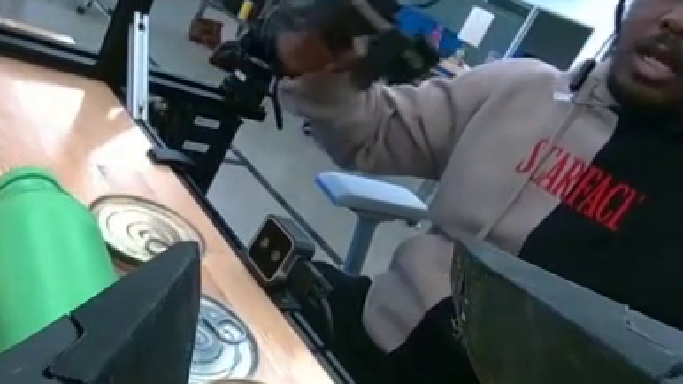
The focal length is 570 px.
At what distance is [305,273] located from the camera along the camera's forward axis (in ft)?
1.51

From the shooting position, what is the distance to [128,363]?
0.07 meters

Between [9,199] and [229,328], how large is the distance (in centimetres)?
14.7

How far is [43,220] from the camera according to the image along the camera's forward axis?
28.5 cm

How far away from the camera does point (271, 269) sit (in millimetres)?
469

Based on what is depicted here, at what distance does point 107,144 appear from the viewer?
0.57 metres

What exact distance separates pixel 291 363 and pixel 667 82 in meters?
0.42

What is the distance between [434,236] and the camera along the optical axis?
64.7 cm

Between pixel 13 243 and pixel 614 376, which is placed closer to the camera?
pixel 614 376

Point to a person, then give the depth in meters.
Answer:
(590, 172), 0.571 meters

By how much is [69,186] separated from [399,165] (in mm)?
371

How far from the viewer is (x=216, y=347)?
1.067 ft

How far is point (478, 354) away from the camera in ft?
0.33

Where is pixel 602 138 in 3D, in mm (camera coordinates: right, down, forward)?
(247, -52, 578)

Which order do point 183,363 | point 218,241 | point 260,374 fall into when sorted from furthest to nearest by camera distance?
point 218,241, point 260,374, point 183,363

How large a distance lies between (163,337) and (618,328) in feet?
0.19

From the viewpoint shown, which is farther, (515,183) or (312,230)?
(312,230)

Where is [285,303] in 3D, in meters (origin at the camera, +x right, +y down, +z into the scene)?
(-0.046, 0.090, 0.466)
